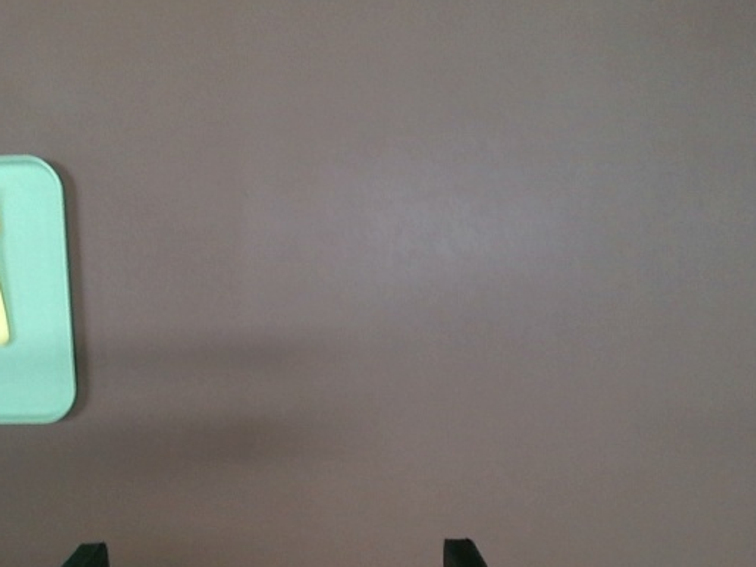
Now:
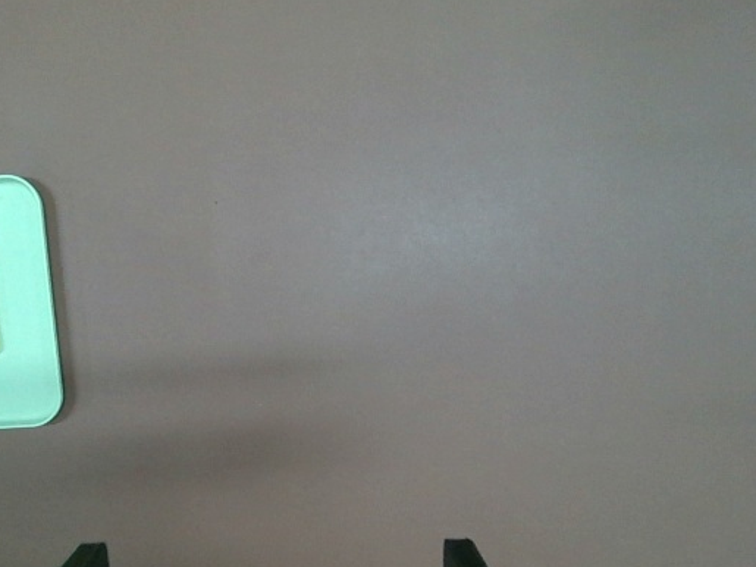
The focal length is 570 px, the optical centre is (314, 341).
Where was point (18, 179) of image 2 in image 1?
[38, 161]
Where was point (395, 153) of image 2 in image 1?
[438, 152]
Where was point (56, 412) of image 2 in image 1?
[68, 407]
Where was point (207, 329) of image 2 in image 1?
[231, 328]
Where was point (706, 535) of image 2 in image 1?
[742, 566]
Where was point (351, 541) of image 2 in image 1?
[371, 555]
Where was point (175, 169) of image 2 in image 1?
[205, 158]
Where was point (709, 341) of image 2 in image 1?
out of view
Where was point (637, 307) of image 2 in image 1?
[683, 326]
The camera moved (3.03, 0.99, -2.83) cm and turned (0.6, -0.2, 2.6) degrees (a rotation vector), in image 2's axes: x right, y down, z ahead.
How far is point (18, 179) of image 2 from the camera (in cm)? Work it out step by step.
Same point in image 1: (38, 161)
Lens distortion: small
Without the rotation = (38, 161) rotated by (-0.6, 0.2, -2.6) degrees = (34, 180)
Disparity in x = 34 - 18 = 16 px
Pixels from centre = 34 - 314 = -280 px
Depth = (focal length * move right - pixels from centre * move ahead) / disparity = (570 * 3.03 - (-280) * (-2.83)) / 16 = (1727.1 - 792.4) / 16 = 934.7 / 16 = 58.4 cm
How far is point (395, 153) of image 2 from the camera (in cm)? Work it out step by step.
Same point in image 1: (438, 152)
Lens distortion: small
Without the rotation = (438, 152) rotated by (-0.6, 0.2, -2.6) degrees = (431, 153)
Disparity in x = 431 - 395 = 36 px
Pixels from centre = 431 - 314 = 117 px
Depth = (focal length * move right - pixels from centre * move ahead) / disparity = (570 * 3.03 - 117 * (-2.83)) / 36 = (1727.1 - (-331.11)) / 36 = 2058.21 / 36 = 57.2 cm
